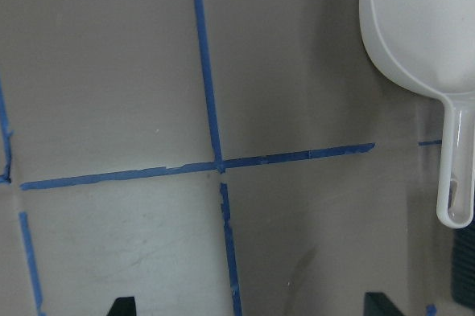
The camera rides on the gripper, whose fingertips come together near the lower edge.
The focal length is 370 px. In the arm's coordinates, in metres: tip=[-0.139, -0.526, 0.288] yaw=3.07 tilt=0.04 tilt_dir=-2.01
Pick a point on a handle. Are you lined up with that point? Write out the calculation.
Handle: at (456, 171)
Going straight down, the gripper lands at: (228, 200)
Offset right in the image ≈ 0.225 m
Offset up in the image ≈ 0.034 m
Image right, in the arm's axes = (cos(yaw), sin(yaw)) = (cos(3.07), sin(3.07)) = (-0.997, 0.072)
Image up, in the arm's axes = (-sin(yaw), cos(yaw)) = (-0.072, -0.997)
Move = offset right × image right + offset up × image up = 0.225 × (-0.997, 0.072) + 0.034 × (-0.072, -0.997) = (-0.227, -0.018) m
New position = tip + move = (-0.139, -0.526) + (-0.227, -0.018) = (-0.366, -0.544) m
Distance to move = √((-0.227)² + (-0.018)²) = 0.228 m
Lined up (within 0.02 m)? 0.228 ≥ 0.02, so no
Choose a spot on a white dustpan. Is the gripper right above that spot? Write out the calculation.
White dustpan: at (416, 17)
Going straight down, the gripper lands at: (228, 200)
Offset right in the image ≈ 0.220 m
Offset up in the image ≈ 0.206 m
Image right, in the arm's axes = (cos(yaw), sin(yaw)) = (cos(3.07), sin(3.07)) = (-0.997, 0.072)
Image up, in the arm's axes = (-sin(yaw), cos(yaw)) = (-0.072, -0.997)
Move = offset right × image right + offset up × image up = 0.220 × (-0.997, 0.072) + 0.206 × (-0.072, -0.997) = (-0.234, -0.190) m
New position = tip + move = (-0.139, -0.526) + (-0.234, -0.190) = (-0.373, -0.716) m
Distance to move = √((-0.234)² + (-0.190)²) = 0.301 m
Lined up (within 0.02 m)? 0.301 ≥ 0.02, so no
